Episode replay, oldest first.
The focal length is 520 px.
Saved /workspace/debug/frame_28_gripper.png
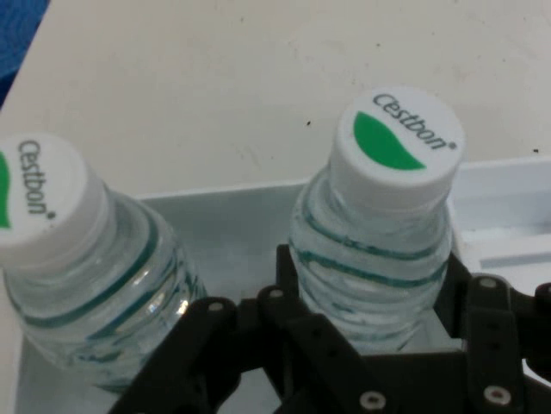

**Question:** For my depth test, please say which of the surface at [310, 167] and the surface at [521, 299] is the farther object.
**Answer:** surface at [310, 167]

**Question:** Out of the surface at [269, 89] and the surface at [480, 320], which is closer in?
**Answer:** surface at [480, 320]

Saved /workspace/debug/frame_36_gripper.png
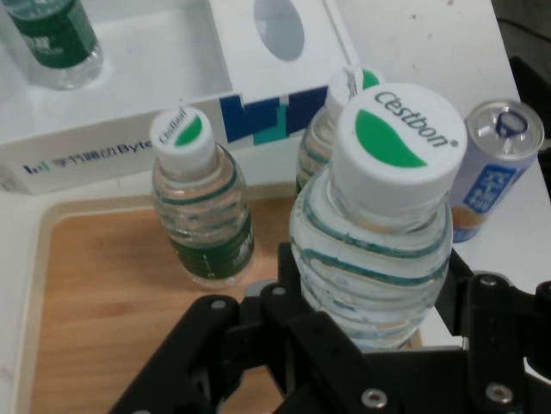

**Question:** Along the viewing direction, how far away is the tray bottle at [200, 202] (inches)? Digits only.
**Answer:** 12.2

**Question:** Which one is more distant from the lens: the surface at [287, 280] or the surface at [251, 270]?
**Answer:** surface at [251, 270]

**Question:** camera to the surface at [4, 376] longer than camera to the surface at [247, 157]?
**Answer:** no

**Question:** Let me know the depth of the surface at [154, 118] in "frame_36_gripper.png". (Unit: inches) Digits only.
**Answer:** 17.4

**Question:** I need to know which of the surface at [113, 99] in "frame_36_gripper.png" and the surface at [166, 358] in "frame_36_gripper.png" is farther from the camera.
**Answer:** surface at [113, 99] in "frame_36_gripper.png"

